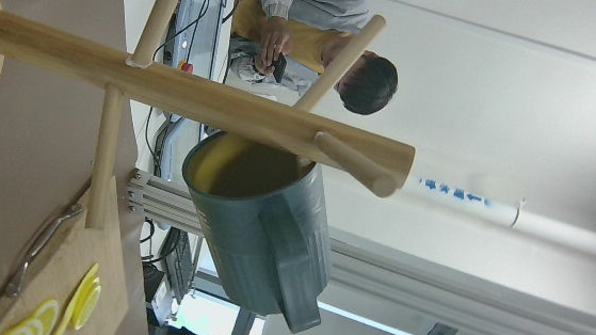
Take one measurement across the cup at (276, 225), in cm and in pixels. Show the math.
Actual size ≈ 7.3 cm
Opposite edges: (210, 249), (325, 208)
Apparent size = sqrt((325 - 210)^2 + (249 - 208)^2) = 122 px
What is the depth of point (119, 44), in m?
0.536
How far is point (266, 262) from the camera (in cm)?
28.2
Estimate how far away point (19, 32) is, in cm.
27.9
